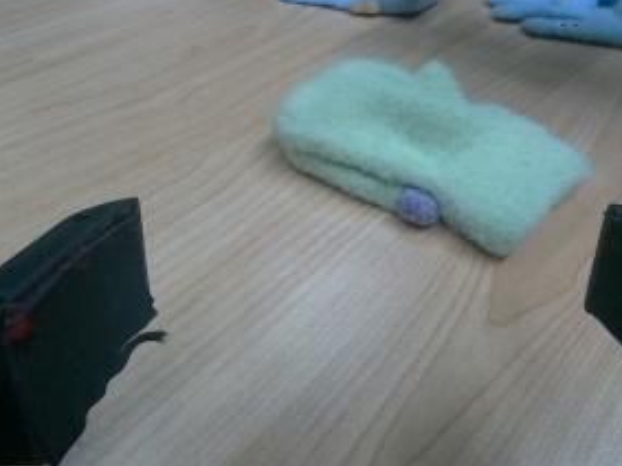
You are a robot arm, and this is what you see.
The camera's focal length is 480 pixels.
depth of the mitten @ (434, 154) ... 17.6 cm
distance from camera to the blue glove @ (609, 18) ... 29.3 cm
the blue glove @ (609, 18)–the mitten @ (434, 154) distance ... 20.4 cm
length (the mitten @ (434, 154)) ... 10.6 cm
